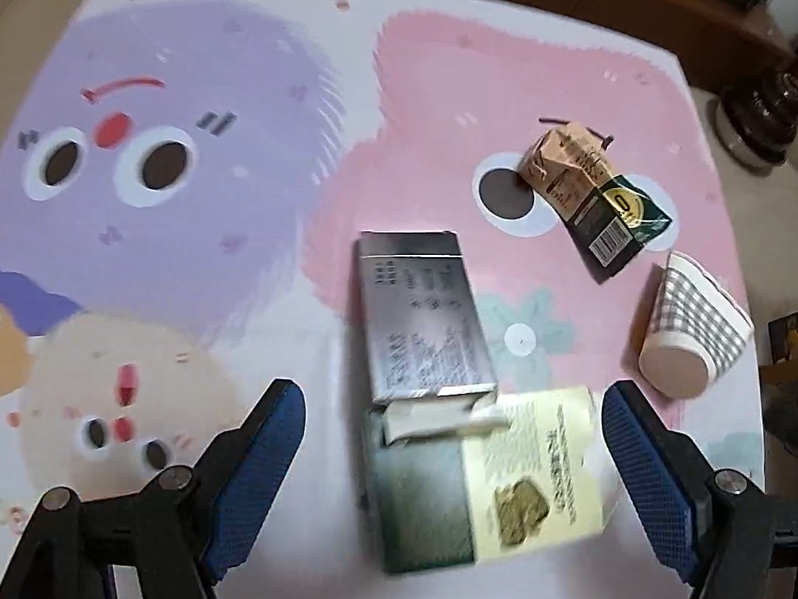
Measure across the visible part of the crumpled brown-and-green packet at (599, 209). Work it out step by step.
Actual size ≈ 9.9 cm
Edges: (538, 139), (637, 252)
Apparent size = √((637 - 538)² + (252 - 139)²) = 150 px
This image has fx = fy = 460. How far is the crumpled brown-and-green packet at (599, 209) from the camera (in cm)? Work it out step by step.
Depth = focal length · actual size / apparent size = 460 · 9.9 / 150 = 30.4 cm
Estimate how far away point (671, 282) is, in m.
0.287
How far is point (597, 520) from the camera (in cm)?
22.0
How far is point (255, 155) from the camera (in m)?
0.286
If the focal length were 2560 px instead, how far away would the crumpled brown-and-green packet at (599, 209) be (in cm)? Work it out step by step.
Depth = focal length · actual size / apparent size = 2560 · 9.9 / 150 = 169.0 cm
